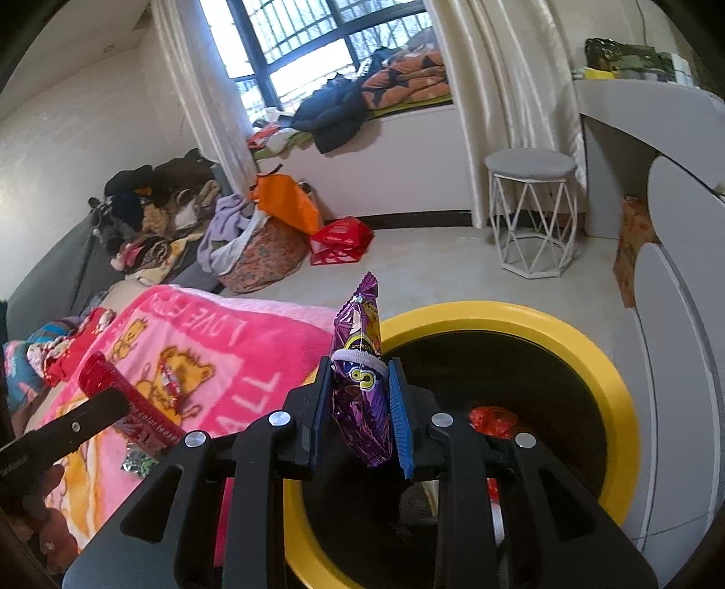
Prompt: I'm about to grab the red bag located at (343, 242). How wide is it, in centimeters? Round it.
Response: 36

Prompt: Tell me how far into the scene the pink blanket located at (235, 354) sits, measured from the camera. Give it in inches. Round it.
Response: 13

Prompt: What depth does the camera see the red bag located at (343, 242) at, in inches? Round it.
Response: 58

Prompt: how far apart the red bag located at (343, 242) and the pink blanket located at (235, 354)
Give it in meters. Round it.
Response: 1.20

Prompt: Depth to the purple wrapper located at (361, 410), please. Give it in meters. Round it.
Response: 0.11

